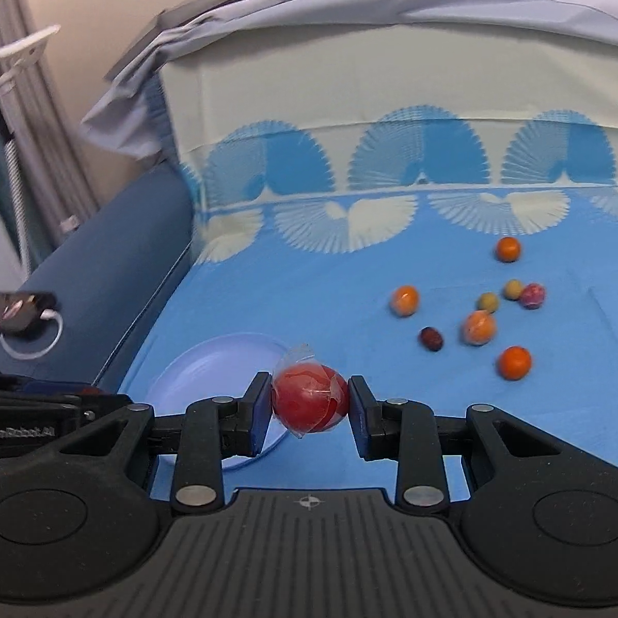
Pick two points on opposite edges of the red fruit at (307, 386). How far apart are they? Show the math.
Physical size ~ 2.5 cm
Edges: (302, 362), (317, 431)
Size in pixels = sqrt((317 - 302)**2 + (431 - 362)**2) = 71 px
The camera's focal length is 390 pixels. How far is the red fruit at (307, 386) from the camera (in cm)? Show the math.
Distance from the camera = focal length * physical size / size in pixels = 390 * 2.5 / 71 = 13.7 cm
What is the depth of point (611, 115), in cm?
54.3
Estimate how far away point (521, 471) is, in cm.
5.9
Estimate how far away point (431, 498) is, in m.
0.056
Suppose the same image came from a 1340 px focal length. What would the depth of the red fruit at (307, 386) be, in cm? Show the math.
Distance from the camera = focal length * physical size / size in pixels = 1340 * 2.5 / 71 = 47.2 cm
